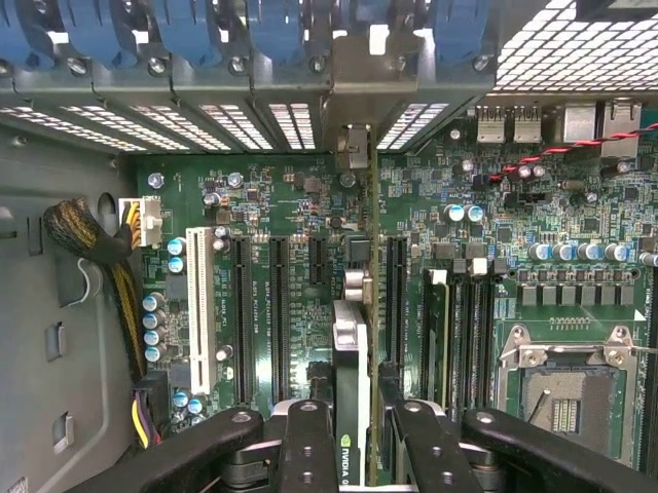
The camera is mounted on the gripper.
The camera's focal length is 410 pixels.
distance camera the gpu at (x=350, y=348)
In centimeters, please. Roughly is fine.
13 cm
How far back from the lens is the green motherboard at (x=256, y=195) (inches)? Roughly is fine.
8 in
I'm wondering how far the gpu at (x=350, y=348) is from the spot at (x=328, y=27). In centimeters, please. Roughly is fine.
9 cm
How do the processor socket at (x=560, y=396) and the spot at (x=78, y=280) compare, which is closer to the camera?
The spot at (x=78, y=280)
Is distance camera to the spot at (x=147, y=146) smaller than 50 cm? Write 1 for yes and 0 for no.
1
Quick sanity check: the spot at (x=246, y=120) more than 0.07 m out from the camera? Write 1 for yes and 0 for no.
1
